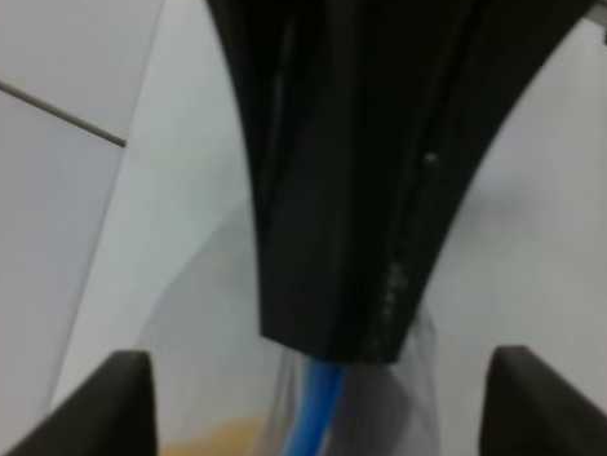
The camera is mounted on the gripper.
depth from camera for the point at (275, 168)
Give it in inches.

About 5.6 inches

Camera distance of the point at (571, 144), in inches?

About 12.0 inches

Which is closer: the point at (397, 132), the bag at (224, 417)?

The point at (397, 132)

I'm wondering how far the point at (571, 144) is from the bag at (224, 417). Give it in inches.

About 8.1 inches

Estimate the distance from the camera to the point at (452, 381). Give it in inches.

About 12.0 inches

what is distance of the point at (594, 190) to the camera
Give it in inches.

About 11.5 inches

